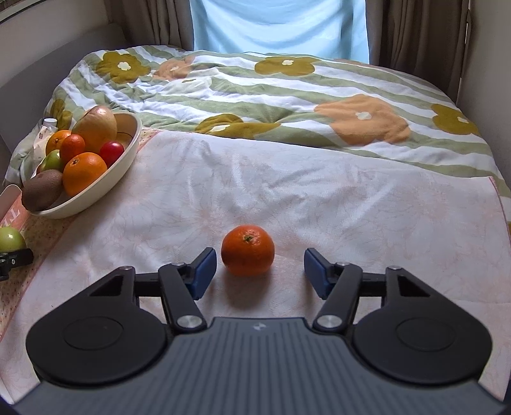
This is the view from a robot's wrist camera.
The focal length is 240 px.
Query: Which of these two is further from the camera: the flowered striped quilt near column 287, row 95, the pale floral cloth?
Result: the flowered striped quilt
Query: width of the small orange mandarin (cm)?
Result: approx. 3.5 centimeters
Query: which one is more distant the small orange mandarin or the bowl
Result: the bowl
